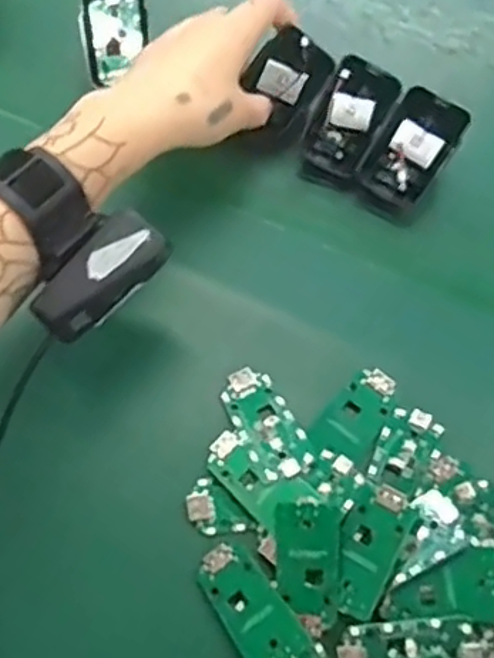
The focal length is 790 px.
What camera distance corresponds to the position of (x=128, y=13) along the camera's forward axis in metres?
0.51

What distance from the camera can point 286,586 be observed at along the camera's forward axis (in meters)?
0.40

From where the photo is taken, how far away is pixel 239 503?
0.42 m

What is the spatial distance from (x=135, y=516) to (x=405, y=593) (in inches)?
5.55

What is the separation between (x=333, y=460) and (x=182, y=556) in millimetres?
93

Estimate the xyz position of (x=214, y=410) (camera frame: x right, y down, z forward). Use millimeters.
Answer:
(-18, 45, 437)

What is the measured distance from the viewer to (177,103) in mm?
406

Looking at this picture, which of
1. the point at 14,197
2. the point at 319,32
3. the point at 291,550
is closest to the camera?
the point at 14,197

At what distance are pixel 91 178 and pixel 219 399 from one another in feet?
0.46

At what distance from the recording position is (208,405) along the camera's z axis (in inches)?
17.26

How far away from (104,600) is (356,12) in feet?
1.39

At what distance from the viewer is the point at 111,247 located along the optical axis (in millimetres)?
373

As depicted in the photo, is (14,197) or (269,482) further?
(269,482)

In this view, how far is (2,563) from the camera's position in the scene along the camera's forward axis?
1.391ft

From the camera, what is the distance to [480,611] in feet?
1.25

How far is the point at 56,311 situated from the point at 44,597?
162 millimetres

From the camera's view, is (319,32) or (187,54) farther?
(319,32)

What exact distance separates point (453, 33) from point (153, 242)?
305 mm

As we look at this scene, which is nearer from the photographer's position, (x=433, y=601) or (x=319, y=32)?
(x=433, y=601)

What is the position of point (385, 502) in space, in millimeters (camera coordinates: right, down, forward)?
(68, 86, 406)

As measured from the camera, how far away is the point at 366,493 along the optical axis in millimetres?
414

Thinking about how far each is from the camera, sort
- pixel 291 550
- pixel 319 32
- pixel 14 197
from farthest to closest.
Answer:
pixel 319 32, pixel 291 550, pixel 14 197

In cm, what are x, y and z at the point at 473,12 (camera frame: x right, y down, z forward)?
(15.9, -22.4, 56.1)
